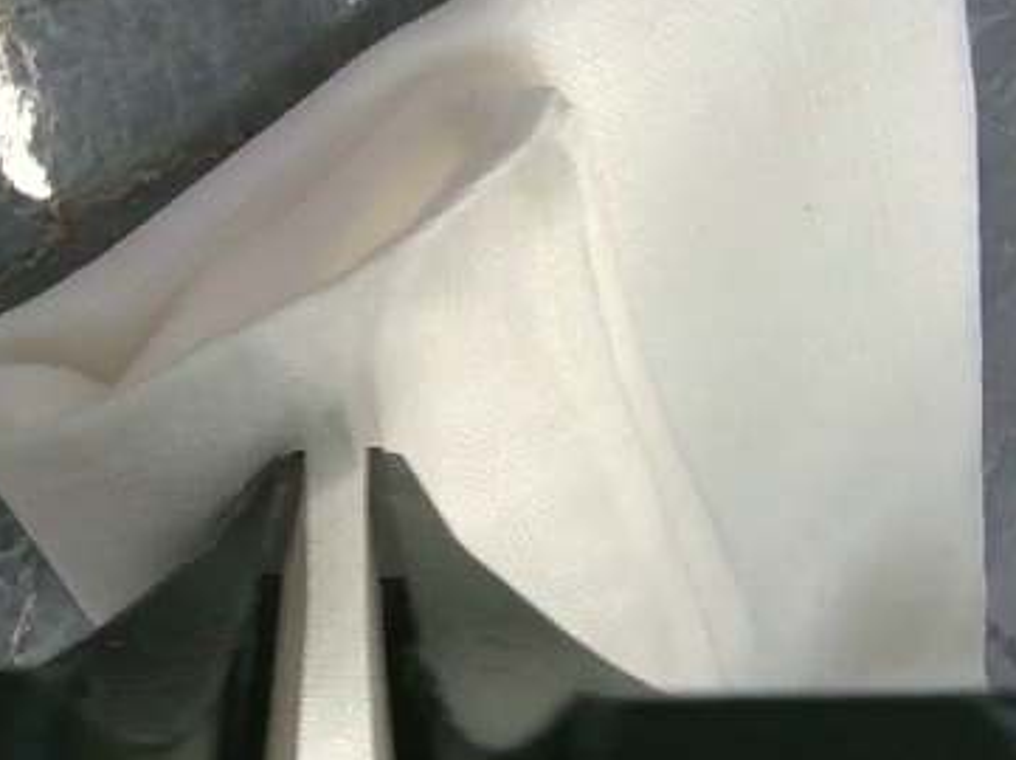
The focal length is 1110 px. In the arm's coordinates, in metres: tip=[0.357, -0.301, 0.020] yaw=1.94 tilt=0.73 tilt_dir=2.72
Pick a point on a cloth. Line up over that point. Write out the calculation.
Cloth: pixel (614, 246)
Where the gripper would land: (333, 480)
Error right in the image ≈ 0.047 m
Error up in the image ≈ 0.026 m
Image right, in the arm's axes = (cos(yaw), sin(yaw)) = (cos(1.94), sin(1.94)) = (-0.361, 0.933)
Image up, in the arm's axes = (-sin(yaw), cos(yaw)) = (-0.933, -0.361)
Move = error right × image right + error up × image up = 0.047 × (-0.361, 0.933) + 0.026 × (-0.933, -0.361) = (-0.041, 0.034) m
New position = tip + move = (0.357, -0.301) + (-0.041, 0.034) = (0.316, -0.267) m
Distance to move = √((-0.041)² + 0.034²) = 0.053 m
Already lined up (within 0.02 m)? 0.053 ≥ 0.02, so no
